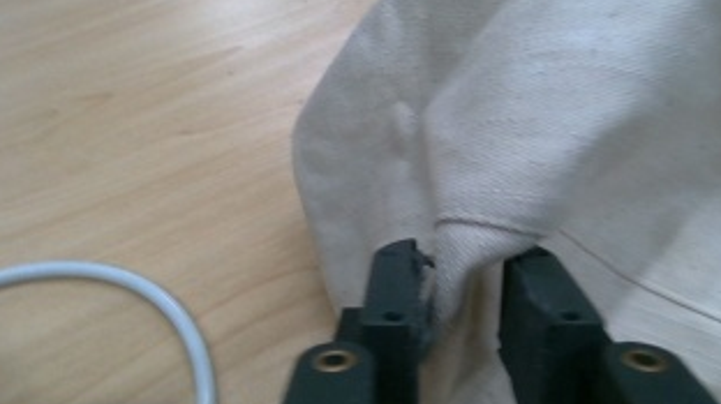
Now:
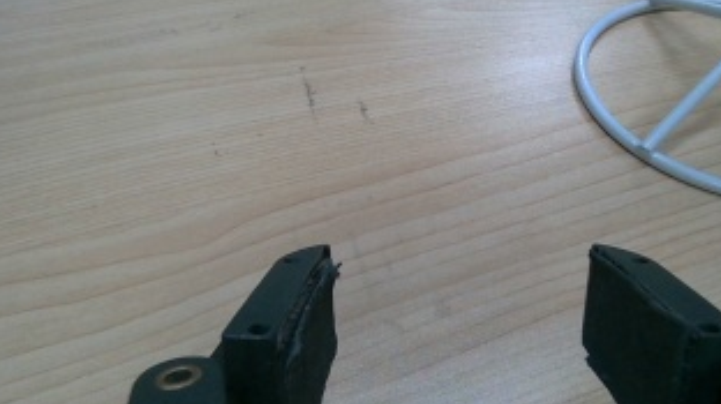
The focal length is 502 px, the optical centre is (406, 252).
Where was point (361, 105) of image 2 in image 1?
out of view
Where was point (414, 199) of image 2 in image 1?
out of view
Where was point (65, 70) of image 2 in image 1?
out of view
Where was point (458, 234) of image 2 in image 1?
out of view
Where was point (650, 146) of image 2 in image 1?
out of view
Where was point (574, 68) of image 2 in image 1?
out of view
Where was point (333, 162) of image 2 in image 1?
out of view
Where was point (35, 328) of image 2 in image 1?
out of view
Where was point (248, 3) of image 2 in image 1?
out of view
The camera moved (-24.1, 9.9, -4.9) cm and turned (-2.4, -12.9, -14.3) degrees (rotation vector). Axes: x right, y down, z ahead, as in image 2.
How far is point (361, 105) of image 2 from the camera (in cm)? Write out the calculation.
Same point in image 1: out of view, so can't triangulate
Depth ≈ 21.3 cm
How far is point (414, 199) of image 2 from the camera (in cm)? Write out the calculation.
Same point in image 1: out of view, so can't triangulate
Depth ≈ 18.4 cm
